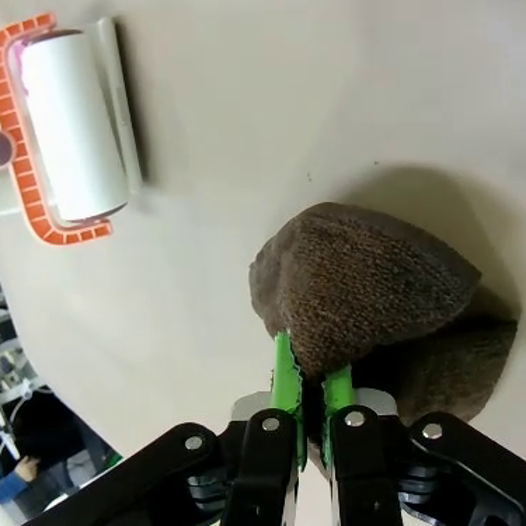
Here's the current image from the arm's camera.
The width of the roll at (59, 77) is 40 millimetres.
The estimated length of the roll at (59, 77) is 99 millimetres.
The brown cloth at (368, 292) has a depth from the camera of 131 millimetres.
The z-distance from the camera to the roll at (59, 77) is 244 millimetres.
